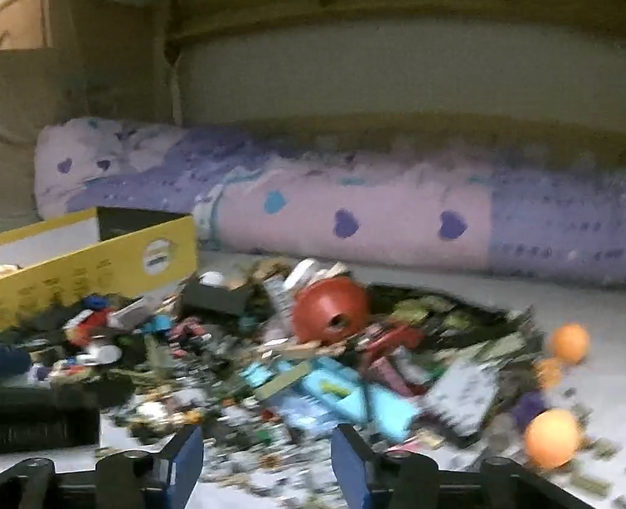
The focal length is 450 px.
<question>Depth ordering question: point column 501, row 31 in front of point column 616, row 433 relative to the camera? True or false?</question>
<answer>false</answer>
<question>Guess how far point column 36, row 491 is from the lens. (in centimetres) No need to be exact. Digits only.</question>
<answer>6</answer>
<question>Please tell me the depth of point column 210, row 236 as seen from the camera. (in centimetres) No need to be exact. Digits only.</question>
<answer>82</answer>
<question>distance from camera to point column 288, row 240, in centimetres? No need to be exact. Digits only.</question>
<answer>75</answer>
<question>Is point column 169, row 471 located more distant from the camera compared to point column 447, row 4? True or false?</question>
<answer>false</answer>
